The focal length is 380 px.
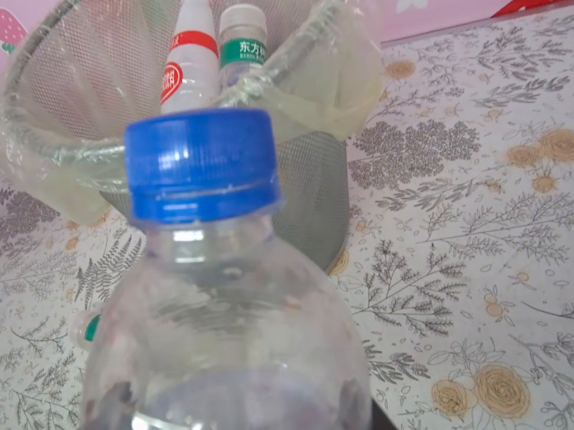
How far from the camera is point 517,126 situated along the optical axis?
487 mm

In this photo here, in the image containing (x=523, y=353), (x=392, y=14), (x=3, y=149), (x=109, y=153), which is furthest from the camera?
(x=392, y=14)

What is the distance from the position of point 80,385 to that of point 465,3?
2.406 ft

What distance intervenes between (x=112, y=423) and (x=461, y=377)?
367 mm

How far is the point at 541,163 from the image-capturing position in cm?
45.6

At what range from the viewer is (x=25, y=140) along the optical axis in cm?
20.5

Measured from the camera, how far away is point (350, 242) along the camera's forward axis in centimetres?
45.4

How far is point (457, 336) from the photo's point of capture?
0.38 metres

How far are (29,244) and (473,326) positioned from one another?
62.2cm

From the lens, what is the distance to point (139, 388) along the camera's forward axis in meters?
0.06

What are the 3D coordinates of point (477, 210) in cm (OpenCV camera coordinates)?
(20.3, -0.6, 44.3)

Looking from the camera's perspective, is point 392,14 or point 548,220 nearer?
point 548,220

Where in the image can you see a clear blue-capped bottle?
(217, 329)

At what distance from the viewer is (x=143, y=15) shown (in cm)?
35.4

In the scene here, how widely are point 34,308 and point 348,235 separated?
44.5cm

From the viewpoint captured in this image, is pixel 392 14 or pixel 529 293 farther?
pixel 392 14

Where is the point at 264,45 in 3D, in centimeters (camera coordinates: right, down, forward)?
(-2.0, -13.2, 30.5)

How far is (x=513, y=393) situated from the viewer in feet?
1.16
